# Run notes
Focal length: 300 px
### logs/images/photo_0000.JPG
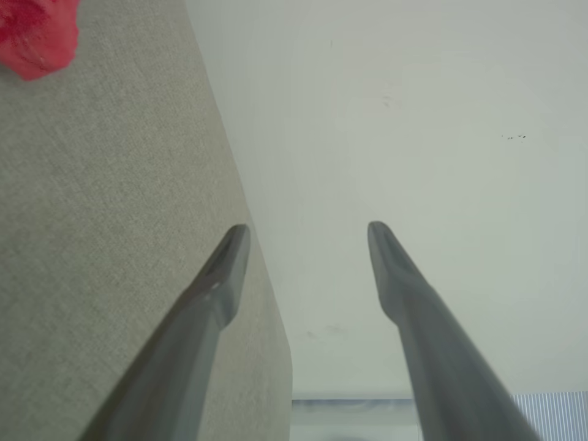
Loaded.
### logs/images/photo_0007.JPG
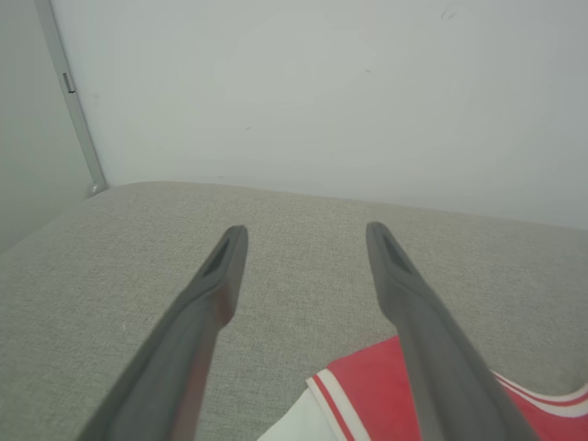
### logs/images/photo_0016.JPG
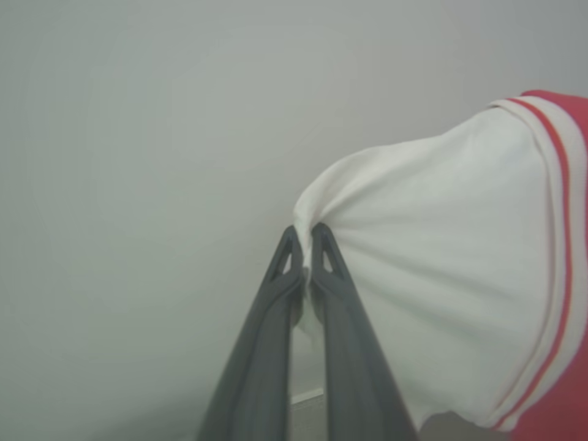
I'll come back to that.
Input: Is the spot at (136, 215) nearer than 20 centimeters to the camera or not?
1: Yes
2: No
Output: 2
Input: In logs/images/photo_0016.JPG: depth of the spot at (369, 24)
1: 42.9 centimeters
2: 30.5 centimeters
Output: 2
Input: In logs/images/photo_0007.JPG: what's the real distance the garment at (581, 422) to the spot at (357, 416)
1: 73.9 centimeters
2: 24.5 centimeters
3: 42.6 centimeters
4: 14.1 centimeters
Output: 4
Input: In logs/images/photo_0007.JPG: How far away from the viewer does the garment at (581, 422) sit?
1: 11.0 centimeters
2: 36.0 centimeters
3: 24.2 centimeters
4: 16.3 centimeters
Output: 4
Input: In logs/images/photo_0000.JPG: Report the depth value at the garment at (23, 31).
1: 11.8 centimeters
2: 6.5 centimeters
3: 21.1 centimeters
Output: 1
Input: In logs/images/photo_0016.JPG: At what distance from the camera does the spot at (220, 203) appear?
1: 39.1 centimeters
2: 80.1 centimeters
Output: 1
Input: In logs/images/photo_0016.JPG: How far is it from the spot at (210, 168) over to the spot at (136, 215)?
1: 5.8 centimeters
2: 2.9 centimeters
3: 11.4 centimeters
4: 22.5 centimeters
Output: 3
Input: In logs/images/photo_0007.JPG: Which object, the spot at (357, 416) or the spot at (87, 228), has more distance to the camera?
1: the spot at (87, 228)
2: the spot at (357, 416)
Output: 1
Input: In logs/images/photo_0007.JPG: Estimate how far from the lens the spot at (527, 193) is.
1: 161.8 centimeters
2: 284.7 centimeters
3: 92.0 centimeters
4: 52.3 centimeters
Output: 4
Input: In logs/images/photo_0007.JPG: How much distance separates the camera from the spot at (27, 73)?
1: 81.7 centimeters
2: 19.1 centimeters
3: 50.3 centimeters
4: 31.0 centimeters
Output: 3
